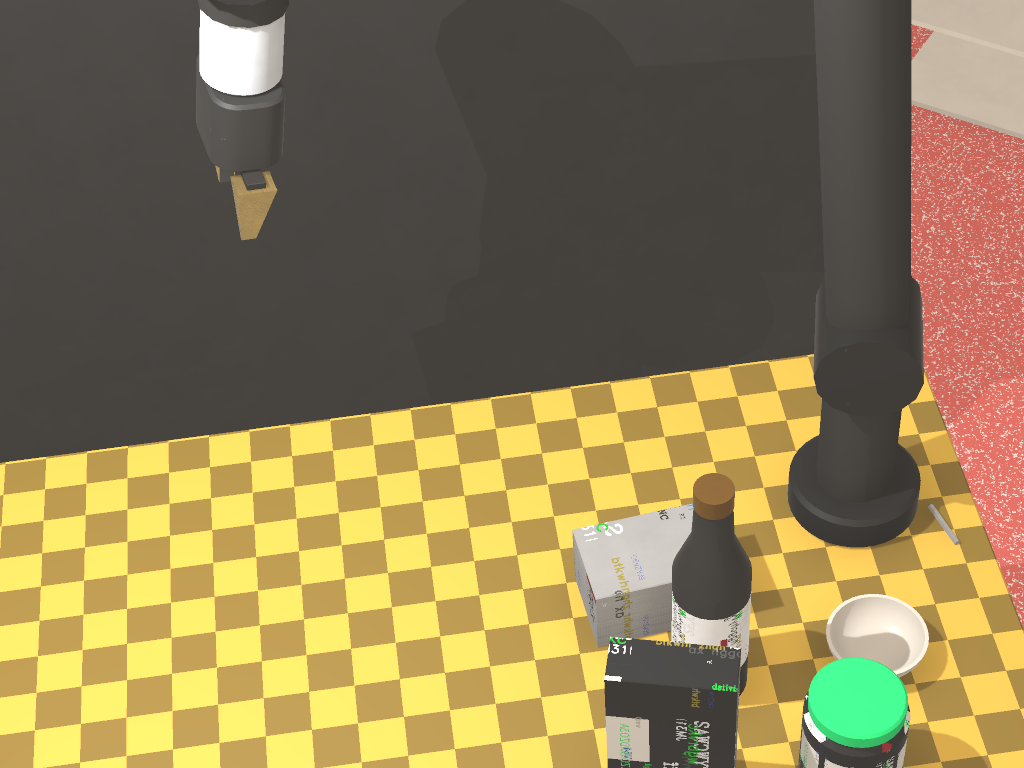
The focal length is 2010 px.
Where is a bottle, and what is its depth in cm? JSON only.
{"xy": [713, 575], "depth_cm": 147.5}
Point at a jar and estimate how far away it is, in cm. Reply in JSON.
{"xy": [854, 717], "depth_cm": 144.9}
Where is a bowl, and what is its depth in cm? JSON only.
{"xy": [878, 632], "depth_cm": 162.1}
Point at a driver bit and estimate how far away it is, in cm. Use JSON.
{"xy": [943, 524], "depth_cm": 169.3}
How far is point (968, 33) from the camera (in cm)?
295.2
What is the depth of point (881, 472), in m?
1.654
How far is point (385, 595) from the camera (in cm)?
168.0
